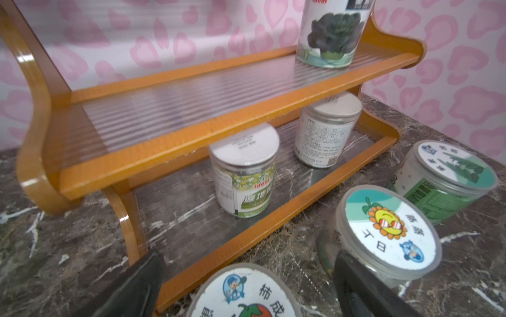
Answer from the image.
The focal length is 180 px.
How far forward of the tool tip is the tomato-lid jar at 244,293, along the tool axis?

0.5 inches forward.

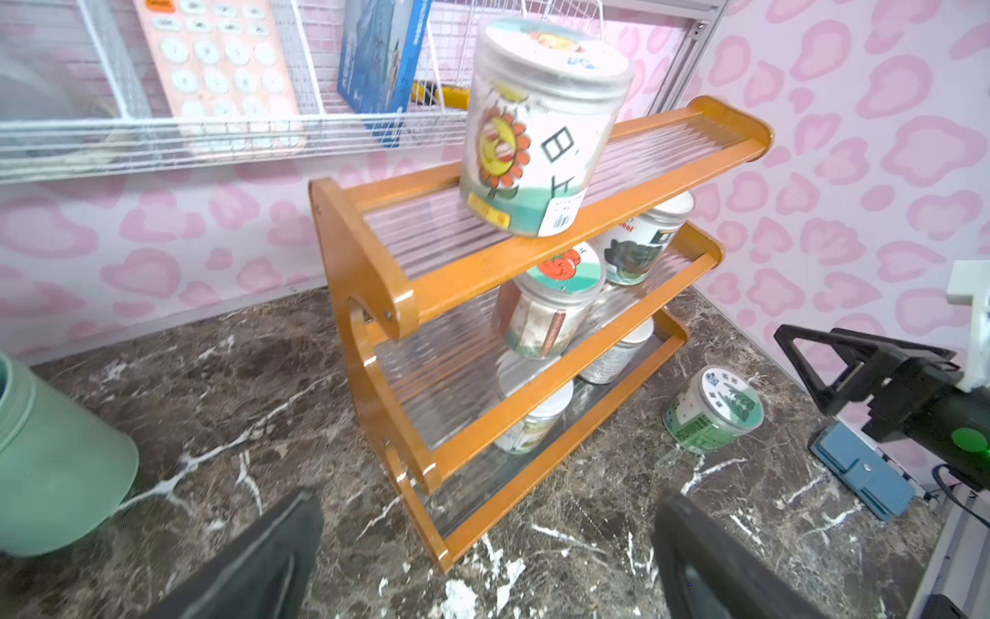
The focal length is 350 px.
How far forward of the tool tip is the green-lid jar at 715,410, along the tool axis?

10.3 inches forward.

